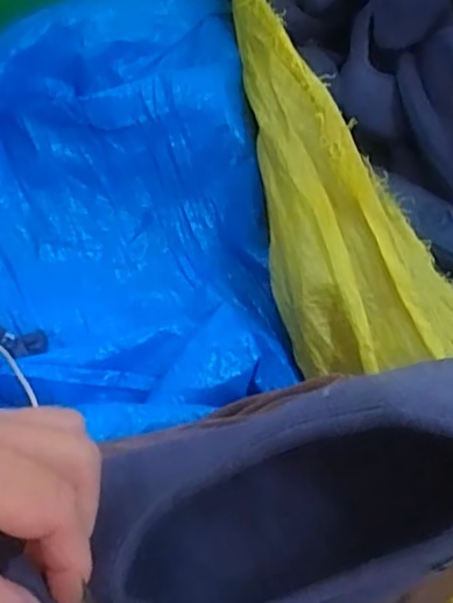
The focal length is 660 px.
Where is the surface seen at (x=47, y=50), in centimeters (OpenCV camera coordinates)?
(-19.3, -27.0, 69.2)

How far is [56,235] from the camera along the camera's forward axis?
0.710 meters

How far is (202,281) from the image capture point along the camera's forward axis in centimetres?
71.9

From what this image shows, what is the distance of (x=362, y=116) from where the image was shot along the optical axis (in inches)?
31.08

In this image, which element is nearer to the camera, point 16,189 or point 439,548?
point 439,548

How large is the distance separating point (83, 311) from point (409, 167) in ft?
1.316

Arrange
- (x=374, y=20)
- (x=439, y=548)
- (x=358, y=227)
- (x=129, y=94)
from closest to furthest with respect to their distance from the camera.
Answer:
1. (x=439, y=548)
2. (x=358, y=227)
3. (x=129, y=94)
4. (x=374, y=20)

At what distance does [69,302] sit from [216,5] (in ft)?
1.432

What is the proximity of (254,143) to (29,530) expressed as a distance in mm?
550

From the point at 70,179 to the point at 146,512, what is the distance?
20.03 inches

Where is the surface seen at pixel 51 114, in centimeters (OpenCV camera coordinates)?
(-18.5, -19.7, 68.4)

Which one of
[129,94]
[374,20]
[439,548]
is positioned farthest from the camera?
[374,20]

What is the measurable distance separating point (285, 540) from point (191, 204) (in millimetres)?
499

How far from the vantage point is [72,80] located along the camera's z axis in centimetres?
71.7

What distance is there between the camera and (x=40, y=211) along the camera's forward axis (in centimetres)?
70.5

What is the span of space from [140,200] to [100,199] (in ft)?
0.142

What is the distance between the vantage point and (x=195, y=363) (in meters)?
0.590

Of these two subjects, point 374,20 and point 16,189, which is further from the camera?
point 374,20

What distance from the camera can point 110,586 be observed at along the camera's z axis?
0.267 m

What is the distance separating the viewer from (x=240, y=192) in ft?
2.371

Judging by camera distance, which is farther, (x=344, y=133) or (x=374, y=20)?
(x=374, y=20)

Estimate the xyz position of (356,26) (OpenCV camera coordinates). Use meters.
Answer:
(0.172, -0.363, 0.837)

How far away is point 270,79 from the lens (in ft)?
2.359
